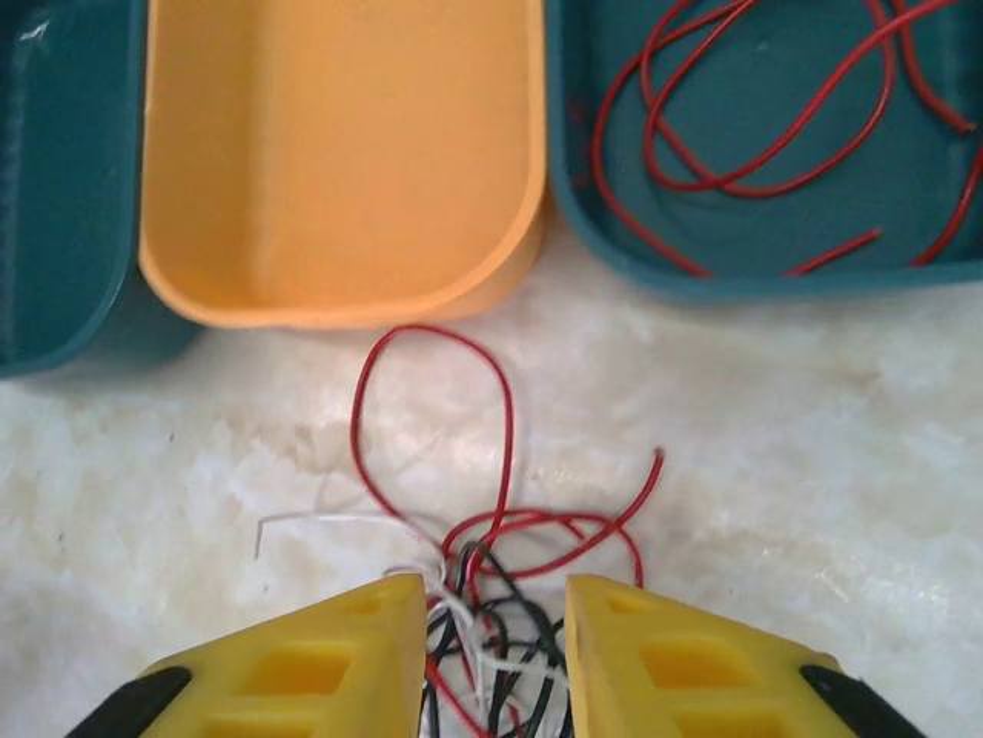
> Which direction and how far sideways to align the fingertips with the teal tray seen at (x=899, y=185)?
Options: right 155 millimeters | left 155 millimeters
right 155 millimeters
> What translation, sideways and vertical only, points the jaws at the yellow tray seen at (x=346, y=149)?
Options: right 69 millimeters / up 44 millimeters | right 69 millimeters / down 44 millimeters | left 69 millimeters / up 44 millimeters | left 69 millimeters / down 44 millimeters
left 69 millimeters / up 44 millimeters
> Forward gap along the approach axis between gripper tips and the yellow tray seen at (x=346, y=149)?
Options: 110 millimeters | 238 millimeters | 51 millimeters
238 millimeters
> What forward distance along the approach axis separates the fingertips from the teal tray seen at (x=899, y=185)?
Options: 246 millimeters | 167 millimeters | 114 millimeters
167 millimeters
> In image space from the wrist cam, does the gripper go up or down toward the teal tray seen at (x=899, y=185)?
Options: down | up
up
